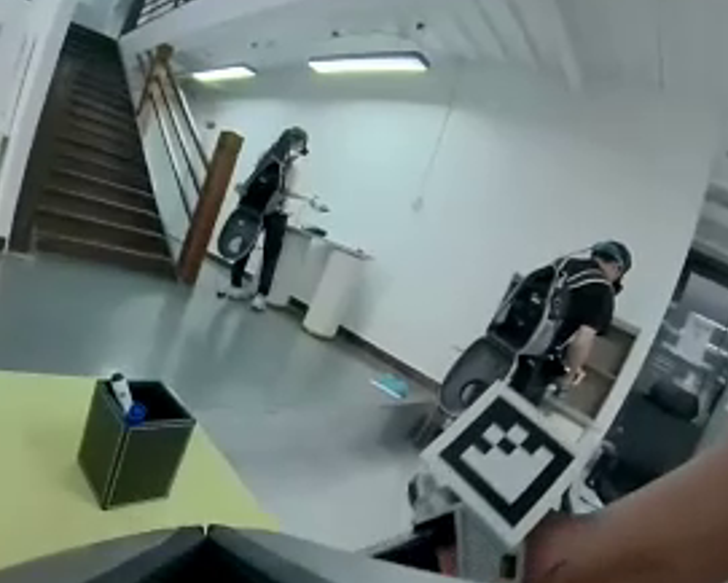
In terms of distance from the camera, does the box at pixel (132, 436) exceed pixel (420, 227)? Return a boolean.
false
Estimate the distance from the camera to pixel (55, 248).
about 2.2 metres
What distance separates pixel (501, 159) from the camera?
about 3.2 metres
How far back from pixel (165, 396) is pixel (514, 65) along the optical axis?
about 2.7 metres
Need depth of pixel (509, 87) from the camera.
about 3.2 metres
Pixel (318, 143): less than 9 metres from camera? Return a boolean.
true
Taking depth into account, what's the distance between pixel (509, 87) and pixel (318, 143)?
about 1.8 metres
what's the real distance pixel (420, 227) to the box at pixel (132, 436)
about 3.2 metres
